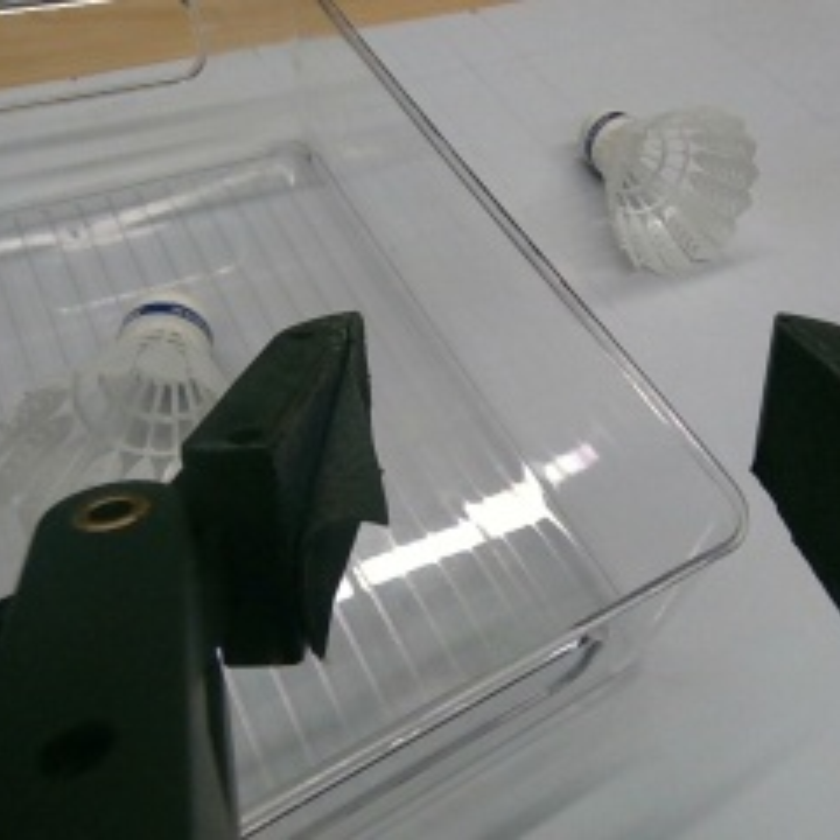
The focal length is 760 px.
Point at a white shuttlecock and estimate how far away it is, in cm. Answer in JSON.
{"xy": [670, 159], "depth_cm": 29.2}
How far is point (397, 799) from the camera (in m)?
0.18
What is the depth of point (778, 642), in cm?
21.4
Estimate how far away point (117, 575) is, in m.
0.07
